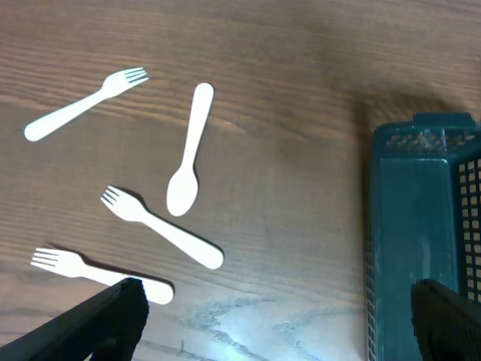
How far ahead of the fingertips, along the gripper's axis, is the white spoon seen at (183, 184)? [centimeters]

26.7 cm forward.

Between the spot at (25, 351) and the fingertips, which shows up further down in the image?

The spot at (25, 351) is further down in the image.

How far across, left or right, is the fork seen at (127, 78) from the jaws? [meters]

It comes to 0.179 m to the left.

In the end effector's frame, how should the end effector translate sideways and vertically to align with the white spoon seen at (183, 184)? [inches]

Move the gripper 4.1 in to the left and 3.8 in down.

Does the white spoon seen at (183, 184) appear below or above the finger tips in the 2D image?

In the 2D image, the white spoon seen at (183, 184) is above the finger tips.

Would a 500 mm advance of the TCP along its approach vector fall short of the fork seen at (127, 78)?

No.

